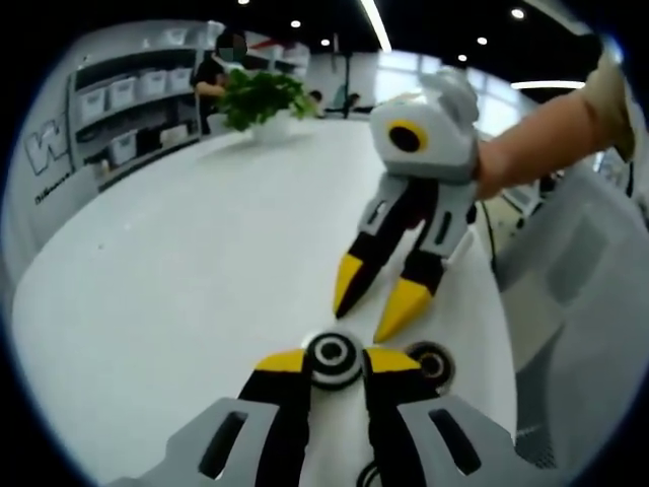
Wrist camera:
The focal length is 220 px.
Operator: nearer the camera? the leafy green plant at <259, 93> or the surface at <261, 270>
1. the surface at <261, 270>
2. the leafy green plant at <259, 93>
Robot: 1.
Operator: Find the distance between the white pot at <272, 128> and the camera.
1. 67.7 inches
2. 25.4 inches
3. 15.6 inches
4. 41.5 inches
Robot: 2.
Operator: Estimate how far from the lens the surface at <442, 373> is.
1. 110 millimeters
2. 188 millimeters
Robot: 1.
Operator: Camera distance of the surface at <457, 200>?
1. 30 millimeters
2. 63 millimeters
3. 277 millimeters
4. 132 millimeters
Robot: 4.
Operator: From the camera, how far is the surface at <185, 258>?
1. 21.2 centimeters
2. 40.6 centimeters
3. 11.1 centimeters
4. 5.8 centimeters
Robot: 1.
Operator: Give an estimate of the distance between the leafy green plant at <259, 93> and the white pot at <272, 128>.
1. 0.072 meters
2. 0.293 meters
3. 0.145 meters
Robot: 3.
